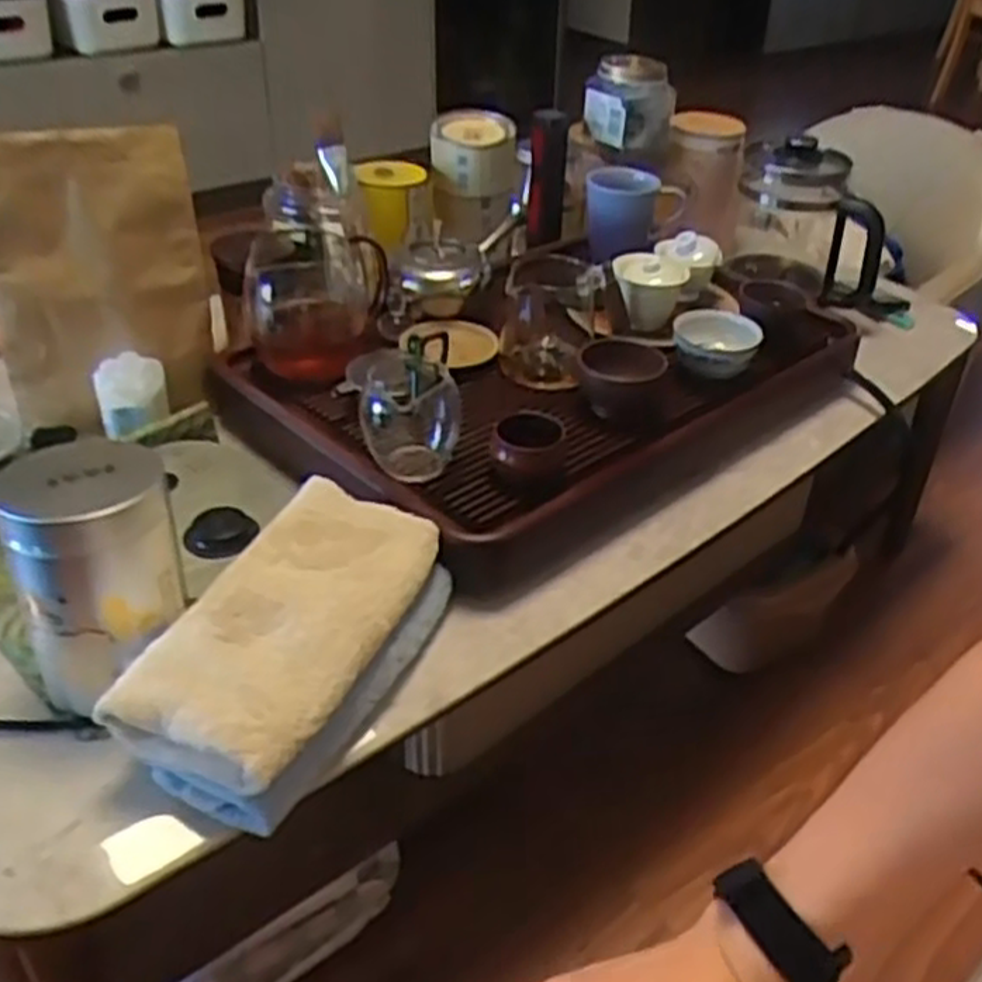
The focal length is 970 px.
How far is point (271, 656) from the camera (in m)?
0.617
